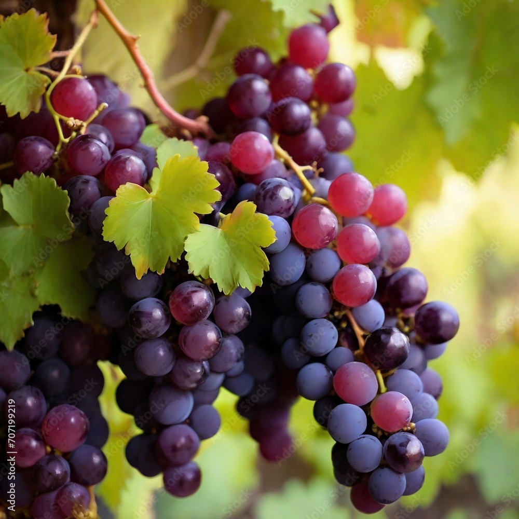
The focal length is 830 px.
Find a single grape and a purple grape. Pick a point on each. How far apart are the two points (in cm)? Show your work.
Single grape: pixel (74, 98), depth: about 33.2 cm
Purple grape: pixel (386, 348), depth: about 30.9 cm
Gap in the image plane: about 15.6 cm
Depth gap = 33.2 - 30.9 = 2.3 cm
Total distance = sqrt(gap in the image plane^2 + depth gap^2) = sqrt(15.6^2 + 2.3^2) = 15.8 cm
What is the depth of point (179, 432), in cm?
33.5
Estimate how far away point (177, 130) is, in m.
0.370
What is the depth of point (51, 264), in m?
0.327
